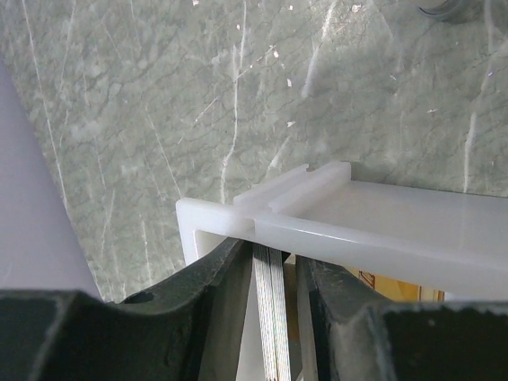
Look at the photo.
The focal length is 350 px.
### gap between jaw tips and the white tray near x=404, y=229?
4.8 cm.

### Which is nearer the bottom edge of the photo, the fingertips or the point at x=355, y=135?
The fingertips.

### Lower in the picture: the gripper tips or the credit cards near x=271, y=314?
The credit cards near x=271, y=314.

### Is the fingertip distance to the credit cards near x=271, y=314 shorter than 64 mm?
Yes.

